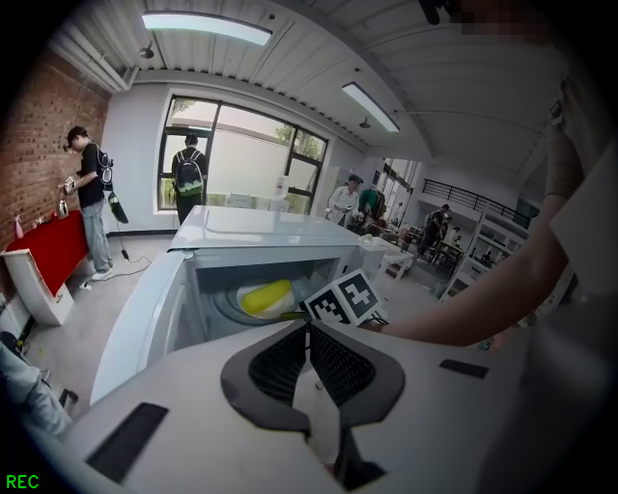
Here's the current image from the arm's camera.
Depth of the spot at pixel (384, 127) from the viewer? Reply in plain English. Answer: Looks like 2.36 m.
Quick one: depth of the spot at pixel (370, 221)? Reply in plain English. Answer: About 4.55 m.
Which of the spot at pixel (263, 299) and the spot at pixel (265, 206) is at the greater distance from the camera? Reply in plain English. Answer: That's the spot at pixel (265, 206).
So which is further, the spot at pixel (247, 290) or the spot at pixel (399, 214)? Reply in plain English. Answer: The spot at pixel (399, 214), by depth.
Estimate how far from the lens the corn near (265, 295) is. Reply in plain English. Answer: Maybe 0.34 m.
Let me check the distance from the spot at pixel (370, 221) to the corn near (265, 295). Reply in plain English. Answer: Straight line: 4.83 m.
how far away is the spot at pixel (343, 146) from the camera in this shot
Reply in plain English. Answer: I'd say 3.35 m.
